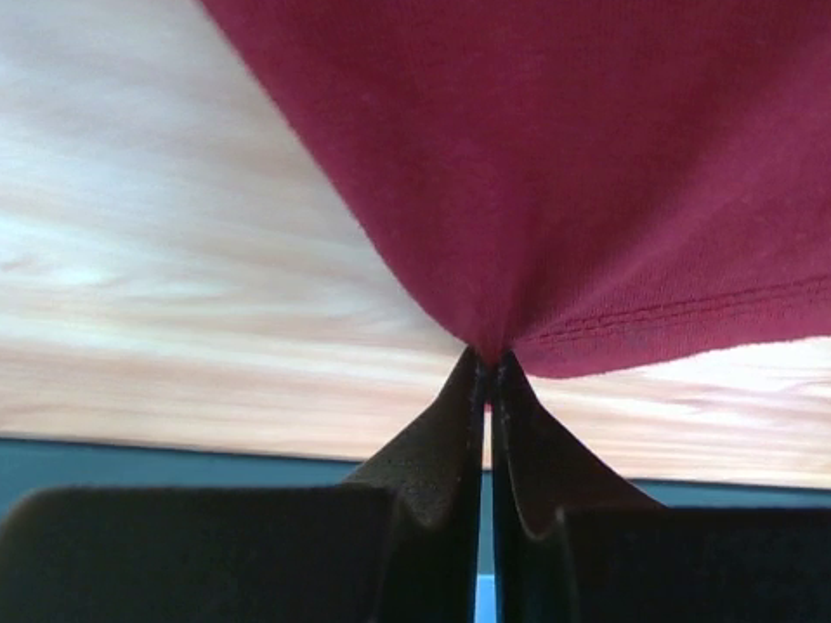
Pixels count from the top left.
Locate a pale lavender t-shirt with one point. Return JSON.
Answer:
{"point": null}
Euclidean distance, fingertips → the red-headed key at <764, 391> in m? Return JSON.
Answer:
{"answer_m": null}
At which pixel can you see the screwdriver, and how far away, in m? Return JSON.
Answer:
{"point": null, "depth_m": null}
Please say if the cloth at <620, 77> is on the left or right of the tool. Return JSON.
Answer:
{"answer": "right"}
